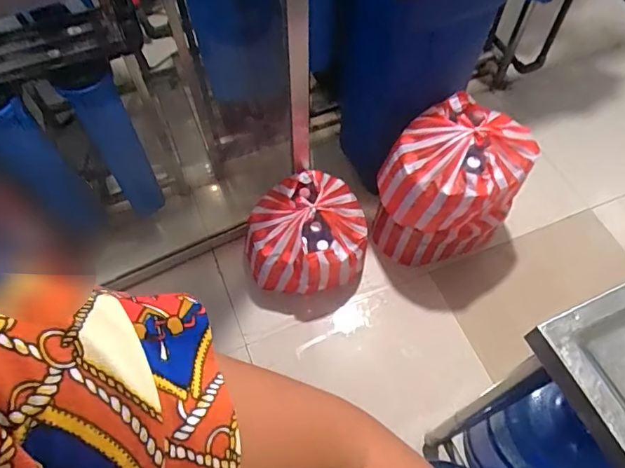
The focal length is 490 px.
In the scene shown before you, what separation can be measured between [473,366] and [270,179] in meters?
0.86

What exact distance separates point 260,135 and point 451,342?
87.8 cm

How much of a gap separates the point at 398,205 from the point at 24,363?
47.92 inches

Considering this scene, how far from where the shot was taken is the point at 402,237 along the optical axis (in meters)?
1.42

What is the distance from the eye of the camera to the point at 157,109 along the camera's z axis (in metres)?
1.76

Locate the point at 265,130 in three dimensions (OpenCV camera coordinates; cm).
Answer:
(-15.1, -33.3, 157.9)

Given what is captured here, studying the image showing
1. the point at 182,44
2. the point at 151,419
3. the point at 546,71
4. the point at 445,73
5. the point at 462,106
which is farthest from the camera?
the point at 546,71

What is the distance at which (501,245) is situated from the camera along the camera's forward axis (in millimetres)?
1590

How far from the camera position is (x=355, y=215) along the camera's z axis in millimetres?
1380

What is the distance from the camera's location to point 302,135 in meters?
1.54

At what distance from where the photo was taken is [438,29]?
1159mm

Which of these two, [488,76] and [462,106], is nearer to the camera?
[462,106]

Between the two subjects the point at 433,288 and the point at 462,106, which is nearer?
the point at 462,106

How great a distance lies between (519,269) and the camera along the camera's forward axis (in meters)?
1.54

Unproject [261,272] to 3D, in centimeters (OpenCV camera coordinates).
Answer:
(-14.6, 10.9, 140.0)

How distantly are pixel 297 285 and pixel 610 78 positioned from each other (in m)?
1.43

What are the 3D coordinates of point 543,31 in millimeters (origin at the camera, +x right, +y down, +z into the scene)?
(820, -717, 1748)

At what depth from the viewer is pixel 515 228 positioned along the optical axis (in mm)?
1678

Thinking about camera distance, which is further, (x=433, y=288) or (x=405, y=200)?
(x=433, y=288)

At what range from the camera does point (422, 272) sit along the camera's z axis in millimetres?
1525

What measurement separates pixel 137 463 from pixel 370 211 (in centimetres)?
150.5

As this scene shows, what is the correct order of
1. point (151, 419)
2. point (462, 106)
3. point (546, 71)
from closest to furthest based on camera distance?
point (151, 419) → point (462, 106) → point (546, 71)

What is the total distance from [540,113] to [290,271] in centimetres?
122.1
